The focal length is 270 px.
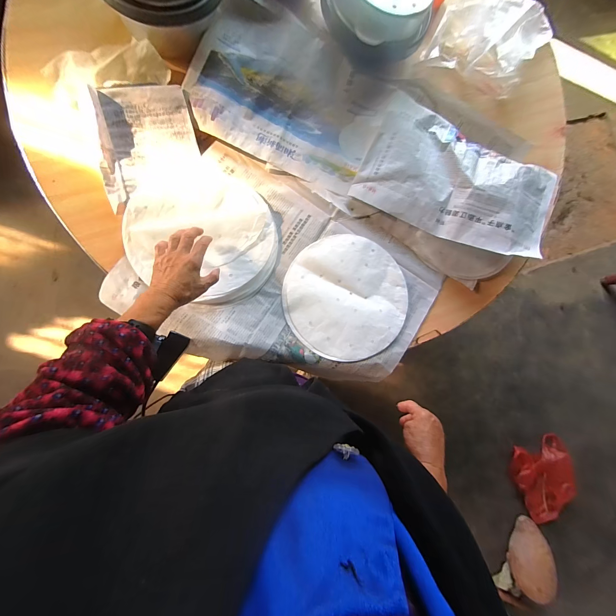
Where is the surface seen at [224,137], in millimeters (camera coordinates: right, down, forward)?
(-160, -328, 527)

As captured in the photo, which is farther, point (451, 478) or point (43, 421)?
point (451, 478)

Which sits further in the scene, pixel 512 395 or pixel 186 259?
pixel 512 395

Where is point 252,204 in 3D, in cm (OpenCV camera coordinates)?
(-10.8, -20.0, 53.1)

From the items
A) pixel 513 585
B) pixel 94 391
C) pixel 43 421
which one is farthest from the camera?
pixel 513 585

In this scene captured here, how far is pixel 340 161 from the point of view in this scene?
0.575 metres

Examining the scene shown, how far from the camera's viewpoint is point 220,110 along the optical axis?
1.720 feet

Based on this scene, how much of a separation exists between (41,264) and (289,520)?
1416mm

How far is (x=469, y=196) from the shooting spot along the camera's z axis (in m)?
0.538

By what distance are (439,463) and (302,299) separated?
1.112ft

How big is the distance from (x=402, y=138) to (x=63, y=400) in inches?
26.81

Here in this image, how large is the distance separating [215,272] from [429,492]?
0.402m

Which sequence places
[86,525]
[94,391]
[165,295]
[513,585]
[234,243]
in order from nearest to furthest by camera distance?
[86,525] < [94,391] < [165,295] < [234,243] < [513,585]

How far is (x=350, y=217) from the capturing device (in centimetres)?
57.9

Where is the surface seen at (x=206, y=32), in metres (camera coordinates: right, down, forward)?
(-0.192, -0.520, 0.517)

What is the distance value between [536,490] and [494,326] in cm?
78.6

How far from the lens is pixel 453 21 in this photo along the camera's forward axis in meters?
0.625

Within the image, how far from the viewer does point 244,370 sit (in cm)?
40.4

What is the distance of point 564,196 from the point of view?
1674 mm

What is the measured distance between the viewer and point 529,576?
46.40 inches

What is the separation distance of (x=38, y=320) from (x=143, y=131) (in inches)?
41.82

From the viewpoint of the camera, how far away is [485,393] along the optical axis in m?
1.290

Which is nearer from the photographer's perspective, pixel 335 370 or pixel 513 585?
pixel 335 370
